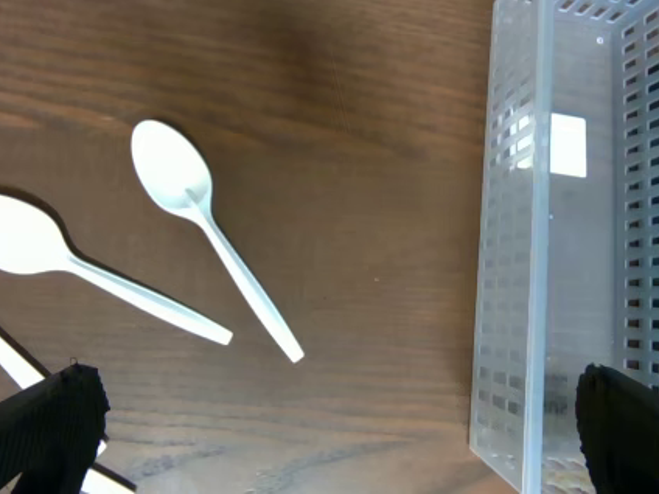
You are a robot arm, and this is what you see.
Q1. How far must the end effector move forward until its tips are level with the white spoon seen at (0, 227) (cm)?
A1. 18.1 cm

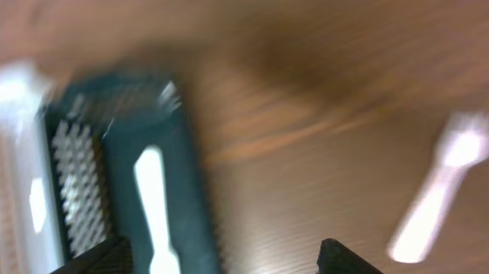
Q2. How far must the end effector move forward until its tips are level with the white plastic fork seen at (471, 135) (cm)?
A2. 18.8 cm

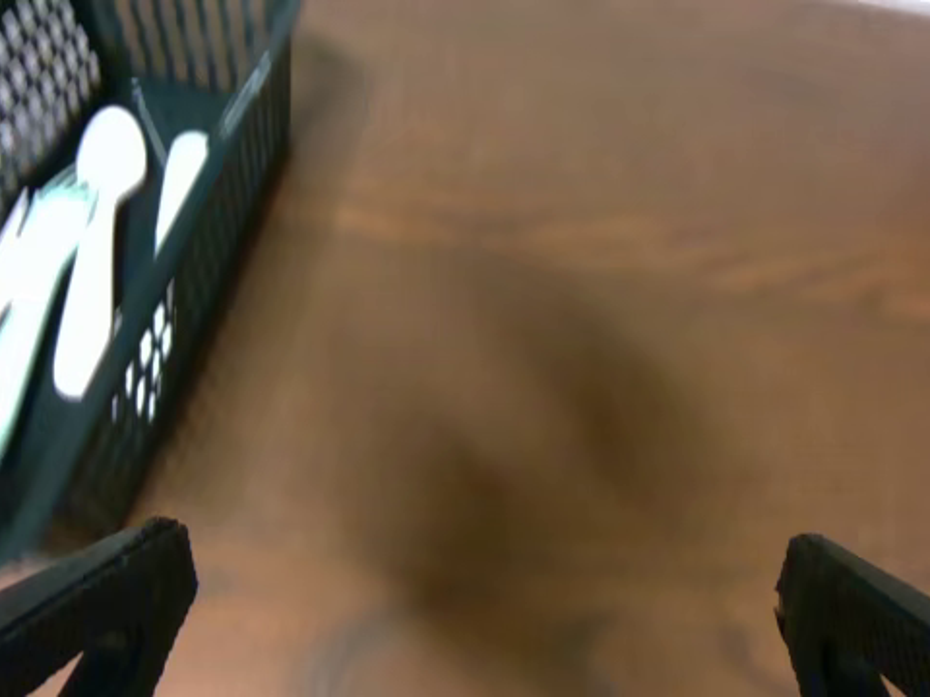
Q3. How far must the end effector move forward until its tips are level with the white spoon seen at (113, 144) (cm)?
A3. 27.1 cm

